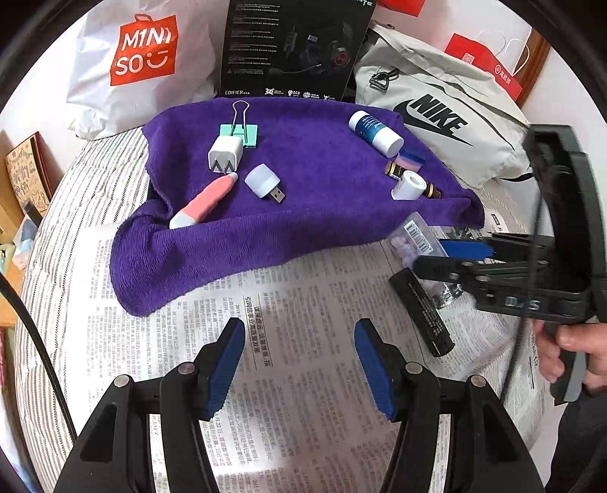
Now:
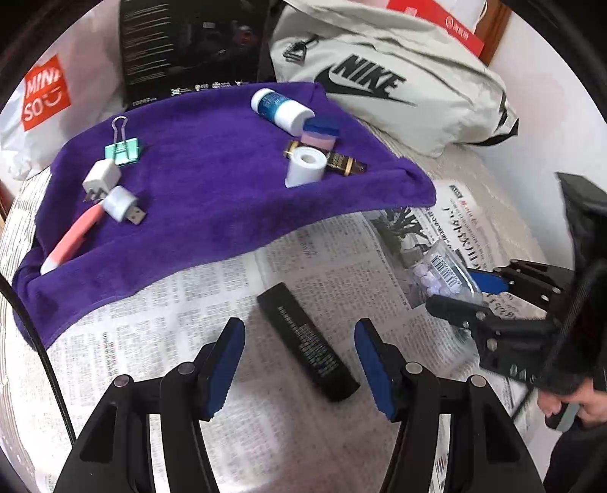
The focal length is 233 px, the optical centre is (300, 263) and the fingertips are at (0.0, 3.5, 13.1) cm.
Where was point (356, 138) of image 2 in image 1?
[433, 168]
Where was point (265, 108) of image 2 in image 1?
[364, 129]
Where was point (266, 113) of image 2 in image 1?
[364, 133]
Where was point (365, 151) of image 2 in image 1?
[440, 179]
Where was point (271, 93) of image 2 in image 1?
[369, 117]
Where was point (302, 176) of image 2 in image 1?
[407, 193]
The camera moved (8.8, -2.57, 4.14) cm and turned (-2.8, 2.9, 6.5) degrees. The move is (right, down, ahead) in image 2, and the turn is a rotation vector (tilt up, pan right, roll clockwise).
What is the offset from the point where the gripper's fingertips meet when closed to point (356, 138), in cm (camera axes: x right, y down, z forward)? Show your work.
Match in image 1: (433, 168)
Lens distortion: too large to triangulate
Estimated depth ≈ 21.4 cm
Right of the camera ≈ 5.9 cm
Down from the camera ≈ -13.1 cm
Offset = (right, down, depth) − fingertips = (5.9, -13.1, 21.4) − (0.0, 3.5, 13.1) = (5.9, -16.6, 8.3) cm
Would the fingertips close on that exact spot? no
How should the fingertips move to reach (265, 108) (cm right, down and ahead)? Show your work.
Match in image 1: (364, 129)
Lens distortion: too large to triangulate
Estimated depth ≈ 21.4 cm
Right of the camera ≈ -3.9 cm
Down from the camera ≈ -17.1 cm
Offset = (right, down, depth) − fingertips = (-3.9, -17.1, 21.4) − (0.0, 3.5, 13.1) = (-3.9, -20.6, 8.3) cm
Would the fingertips close on that exact spot? no
